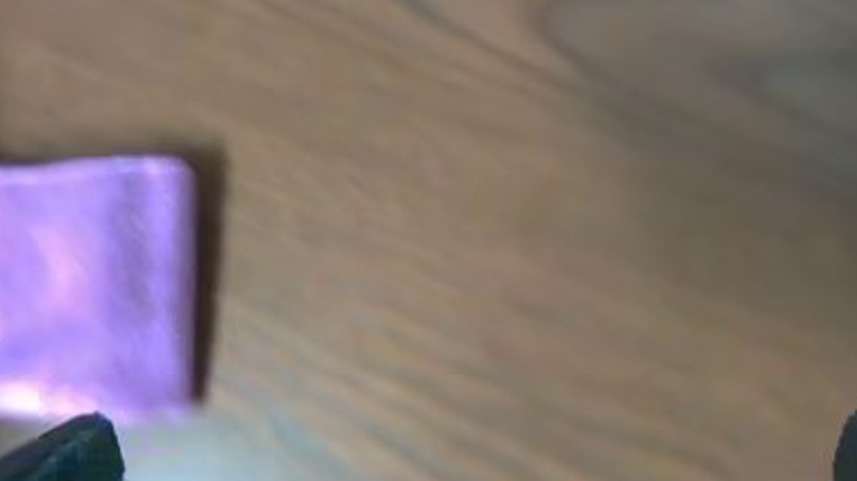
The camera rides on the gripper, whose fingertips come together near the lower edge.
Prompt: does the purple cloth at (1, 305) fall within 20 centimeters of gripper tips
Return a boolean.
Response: False

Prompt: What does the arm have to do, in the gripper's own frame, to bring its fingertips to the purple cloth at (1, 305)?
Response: 19.4 centimeters to the left, 9.5 centimeters down and 18.4 centimeters forward

